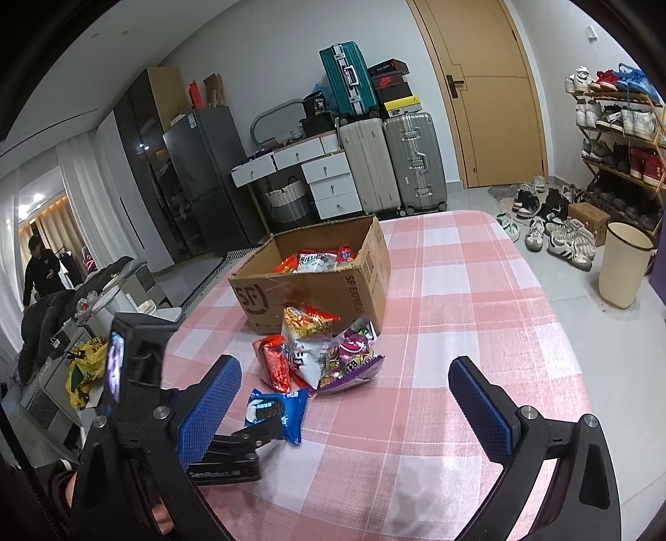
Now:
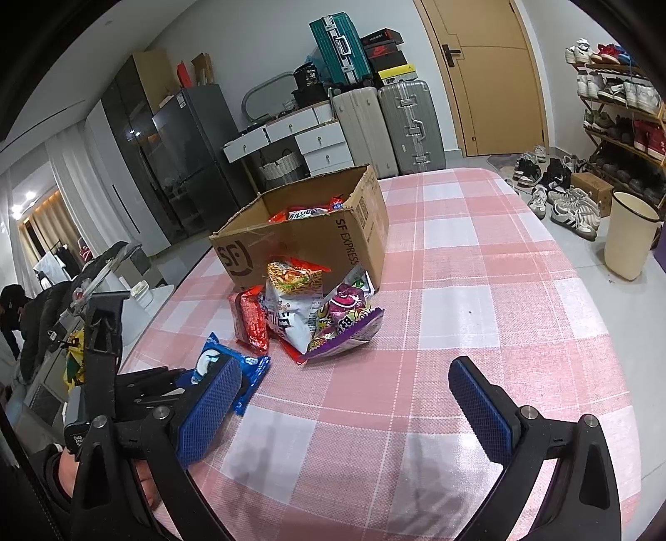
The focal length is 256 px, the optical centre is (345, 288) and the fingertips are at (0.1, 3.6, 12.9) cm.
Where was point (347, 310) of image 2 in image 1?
[354, 355]
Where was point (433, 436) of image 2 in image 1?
[422, 458]
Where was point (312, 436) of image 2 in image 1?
[321, 457]
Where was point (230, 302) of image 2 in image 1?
[254, 347]
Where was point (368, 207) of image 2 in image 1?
[373, 260]
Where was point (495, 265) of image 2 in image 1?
[483, 312]
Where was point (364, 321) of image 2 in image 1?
[367, 365]
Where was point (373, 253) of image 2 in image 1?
[376, 302]
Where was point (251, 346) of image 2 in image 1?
[275, 389]
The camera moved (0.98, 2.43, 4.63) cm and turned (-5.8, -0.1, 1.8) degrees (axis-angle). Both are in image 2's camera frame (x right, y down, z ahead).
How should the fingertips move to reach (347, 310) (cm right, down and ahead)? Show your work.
Same point in image 1: (354, 355)
Lens distortion: small
Corrected for the turn = (354, 355) rotated by (5.8, 0.1, -1.8) degrees = (356, 328)
Shift in y = 328 - 310 = 18 px
Pixels from centre = 328 - 288 = 40 px
Depth = (focal length * move down - pixels from centre * move ahead) / shift = (256 * 2.43 - 40 * 4.63) / 18 = (622.08 - 185.2) / 18 = 436.88 / 18 = 24.3 cm
Right of the camera = (x - centre x) * depth / focal length = (347 - 345) * 24.3 / 256 = 0.2 cm
Down from the camera = (y - centre y) * depth / focal length = (310 - 288) * 24.3 / 256 = 2.1 cm
From the fingertips = (right, down, depth) - fingertips = (0.2, 2.1, 24.3) - (0.1, 3.6, 12.9) = (0.1, -1.5, 11.4) cm
Would closing now pinch that exact spot? no
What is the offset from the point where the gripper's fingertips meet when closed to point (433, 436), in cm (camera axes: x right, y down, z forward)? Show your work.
Same point in image 1: (422, 458)
Lens distortion: too large to triangulate
Depth by eye ~ 16.8 cm
Right of the camera ~ 7.0 cm
Down from the camera ~ 11.6 cm
From the fingertips = (right, down, depth) - fingertips = (7.0, 11.6, 16.8) - (0.1, 3.6, 12.9) = (6.9, 8.0, 3.9) cm
Would closing now pinch that exact spot? no
